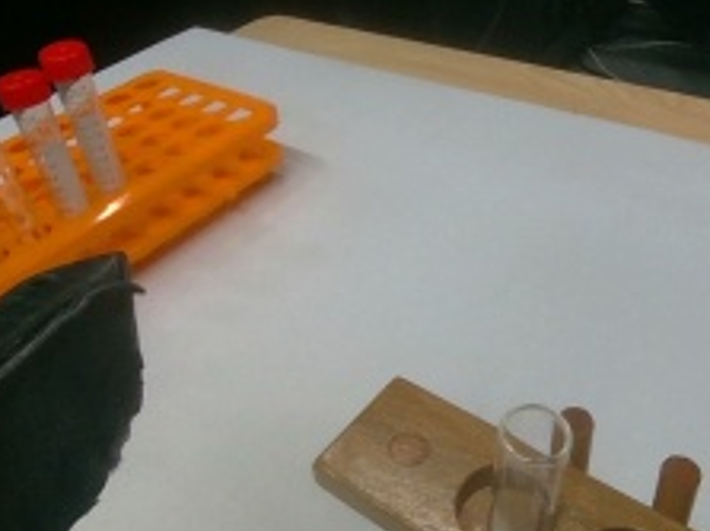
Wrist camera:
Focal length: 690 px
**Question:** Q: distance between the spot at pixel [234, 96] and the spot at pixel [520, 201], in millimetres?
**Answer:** 187 mm or so.

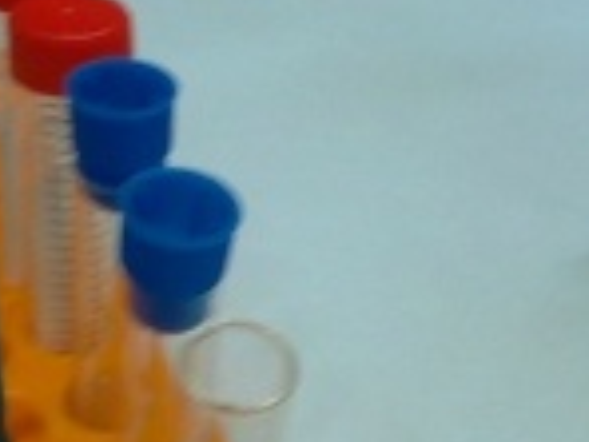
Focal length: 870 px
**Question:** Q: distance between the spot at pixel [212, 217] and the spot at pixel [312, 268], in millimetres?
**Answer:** 172 mm or so.

